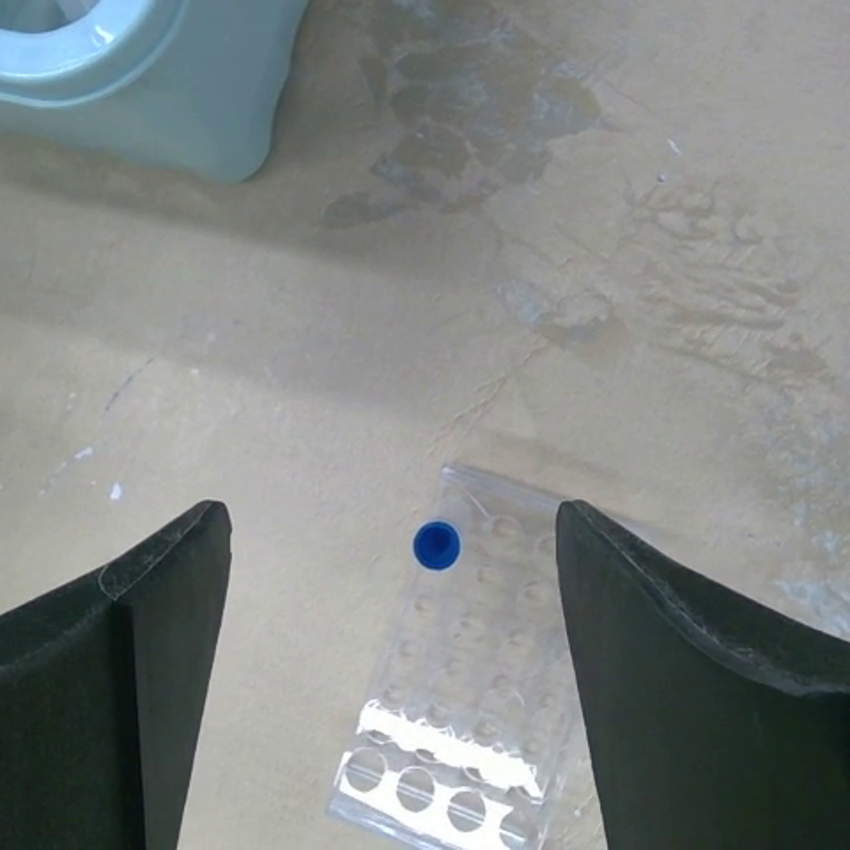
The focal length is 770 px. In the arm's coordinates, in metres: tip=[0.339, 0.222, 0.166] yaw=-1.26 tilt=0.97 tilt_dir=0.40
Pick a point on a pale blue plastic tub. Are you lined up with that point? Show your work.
Pale blue plastic tub: at (133, 110)
Going straight down, the gripper lands at: (450, 503)
Error right in the picture ≈ -0.080 m
Error up in the picture ≈ 0.112 m
Picture right, in the arm's axes = (cos(yaw), sin(yaw)) = (cos(-1.26), sin(-1.26)) = (0.306, -0.952)
Picture up, in the arm's axes = (-sin(yaw), cos(yaw)) = (0.952, 0.306)
Move = error right * picture right + error up * picture up = -0.080 * (0.306, -0.952) + 0.112 * (0.952, 0.306) = (0.082, 0.110) m
New position = tip + move = (0.339, 0.222) + (0.082, 0.110) = (0.421, 0.332) m
Length of the move = sqrt(0.082^2 + 0.110^2) = 0.137 m
Lined up (within 0.02 m)? 0.137 >= 0.02, so no
